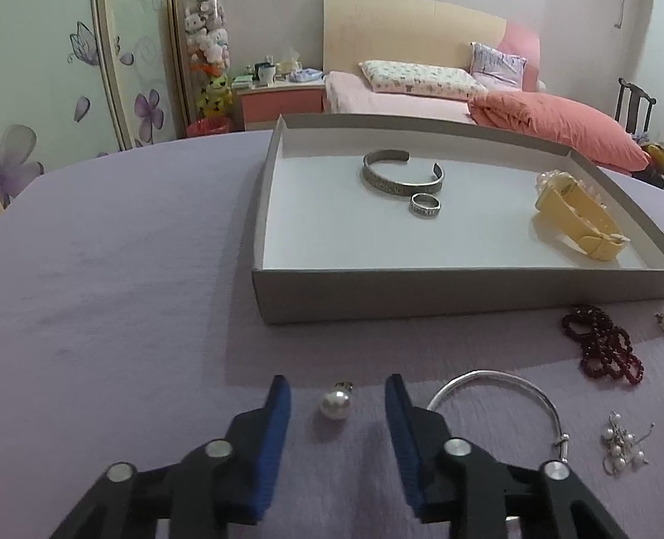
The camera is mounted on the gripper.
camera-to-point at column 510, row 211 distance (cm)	23.9
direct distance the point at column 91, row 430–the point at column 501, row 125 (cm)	148.5
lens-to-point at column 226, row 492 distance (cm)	5.9
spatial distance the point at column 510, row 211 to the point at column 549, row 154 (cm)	15.4
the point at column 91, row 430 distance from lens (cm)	11.1
